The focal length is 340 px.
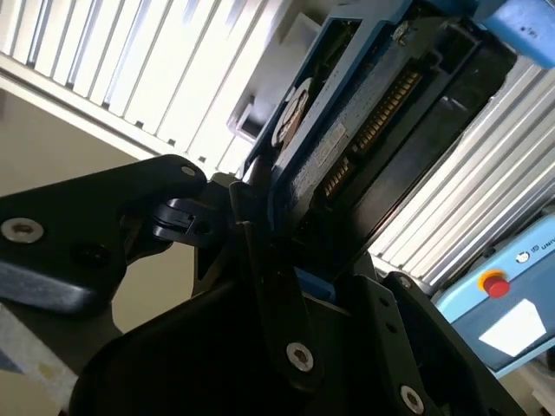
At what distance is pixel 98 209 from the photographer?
0.075 m

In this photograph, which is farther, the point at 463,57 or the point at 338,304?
the point at 338,304

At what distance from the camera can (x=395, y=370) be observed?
72mm

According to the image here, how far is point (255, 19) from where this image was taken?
34.4cm

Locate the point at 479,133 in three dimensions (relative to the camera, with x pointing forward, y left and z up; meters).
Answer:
(0.407, -0.242, 0.093)

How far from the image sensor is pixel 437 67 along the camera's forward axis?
0.085m

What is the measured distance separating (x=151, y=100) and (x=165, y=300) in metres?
1.229

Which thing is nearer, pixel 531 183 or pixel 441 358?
pixel 441 358

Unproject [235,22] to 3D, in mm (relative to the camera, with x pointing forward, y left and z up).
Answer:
(345, 43, 191)

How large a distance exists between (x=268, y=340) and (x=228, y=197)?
5.9 cm

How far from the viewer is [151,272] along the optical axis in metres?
1.388

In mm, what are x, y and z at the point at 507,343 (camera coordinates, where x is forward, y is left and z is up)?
(524, -355, -205)

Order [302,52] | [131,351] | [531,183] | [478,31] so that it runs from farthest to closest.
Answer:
[531,183] → [302,52] → [478,31] → [131,351]

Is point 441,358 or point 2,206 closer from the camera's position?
point 2,206

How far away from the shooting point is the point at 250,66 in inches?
14.34

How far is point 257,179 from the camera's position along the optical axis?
0.465ft

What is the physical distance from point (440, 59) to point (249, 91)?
1.021 ft

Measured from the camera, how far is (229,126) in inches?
15.40

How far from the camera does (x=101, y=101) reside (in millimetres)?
376

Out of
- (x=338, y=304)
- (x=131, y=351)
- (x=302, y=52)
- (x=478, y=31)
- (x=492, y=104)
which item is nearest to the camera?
(x=131, y=351)

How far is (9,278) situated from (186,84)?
353mm

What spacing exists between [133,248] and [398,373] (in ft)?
0.232

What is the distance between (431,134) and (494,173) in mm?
419
